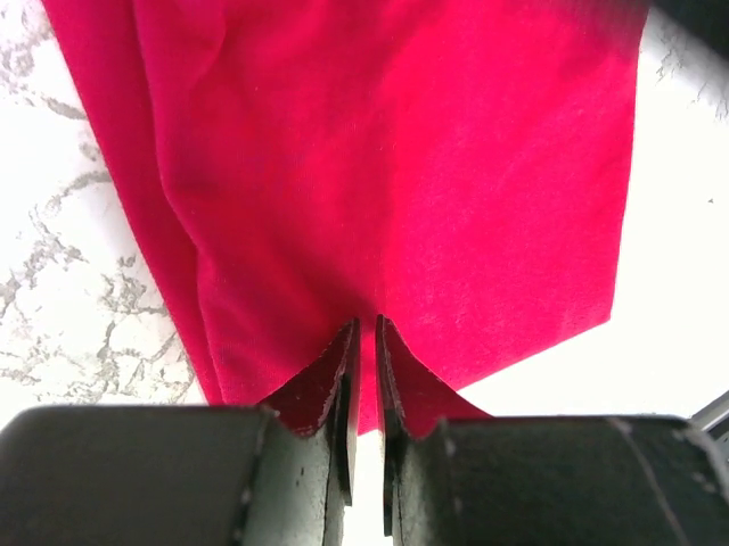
What's the camera's distance to the point at 448,258? (in centimetres) A rough figure will do. Just the number. -> 16
In this picture, how far from the camera is the point at 360,256? (in centimetres) A rough figure will do. Just the number. -> 15
What depth does the camera see the point at 641,97 at? (in centimetres) A rough figure will do. Just the number. -> 19
I need to know if the point at 468,265 is closer than 40cm to the camera. -> yes
The point at 414,248 from the point at 641,97, distance? (in centimetres) A rough figure will do. Just the number. -> 13
closest to cam between the point at 236,296 and the point at 414,248? -> point at 236,296
The point at 236,296 is how far from the point at 553,215? (in centimetres) A rough figure will do. Just the number. -> 12
Where along the depth axis is the point at 553,215, counting from the camera? (in centimetres) A rough figure will do. Just the number. -> 18
